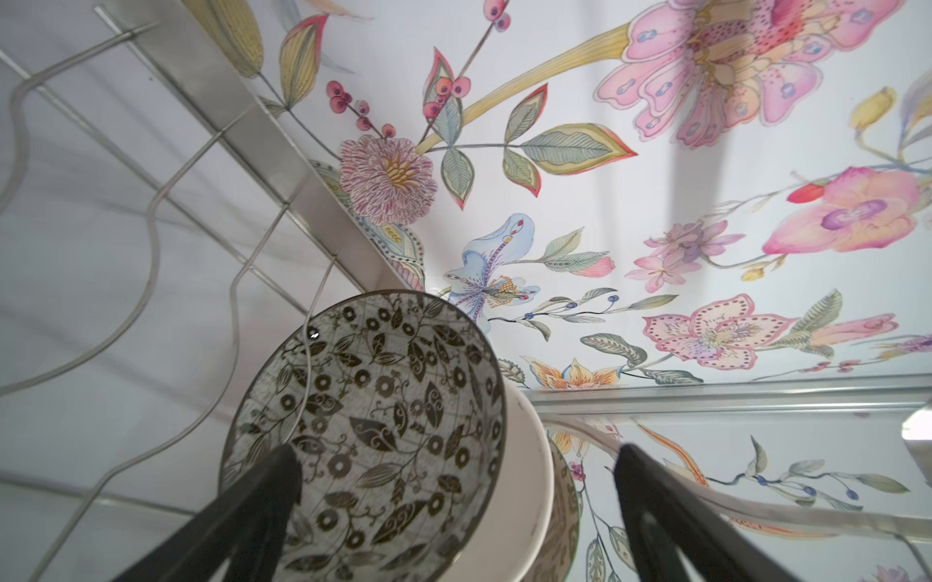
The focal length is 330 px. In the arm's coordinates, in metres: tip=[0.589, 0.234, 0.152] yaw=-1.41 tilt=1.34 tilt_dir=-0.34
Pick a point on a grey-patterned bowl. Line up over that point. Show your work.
Grey-patterned bowl: pixel (399, 435)
Spot straight below the gripper: (201, 471)
Offset right in the picture ≈ 0.051 m
Offset up in the picture ≈ 0.017 m
Picture right, in the arm's axes = (cos(yaw), sin(yaw)) = (cos(-1.41), sin(-1.41)) = (0.160, -0.987)
Picture up, in the arm's axes = (-sin(yaw), cos(yaw)) = (0.987, 0.160)
Move = offset right · picture right + offset up · picture up = 0.051 · (0.160, -0.987) + 0.017 · (0.987, 0.160) = (0.025, -0.048) m
Target = tip + move = (0.589, 0.234) + (0.025, -0.048) = (0.614, 0.186) m
Length of the move = √(0.025² + (-0.048)²) = 0.054 m
Lined up to begin with (within 0.02 m)? 0.054 ≥ 0.02, so no
